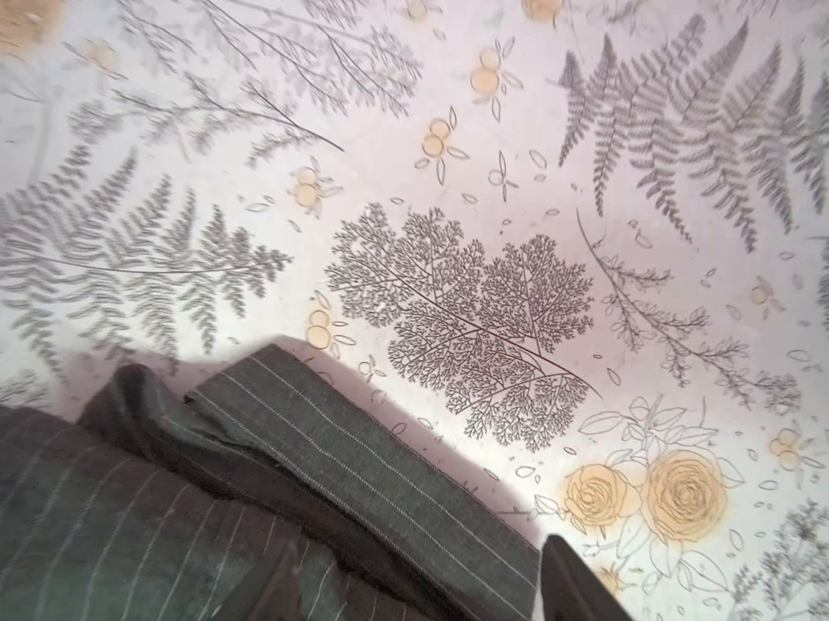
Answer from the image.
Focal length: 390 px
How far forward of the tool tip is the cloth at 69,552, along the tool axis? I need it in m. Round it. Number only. 0.03
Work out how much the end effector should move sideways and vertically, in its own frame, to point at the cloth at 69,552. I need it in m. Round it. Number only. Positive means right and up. (-0.12, -0.03)
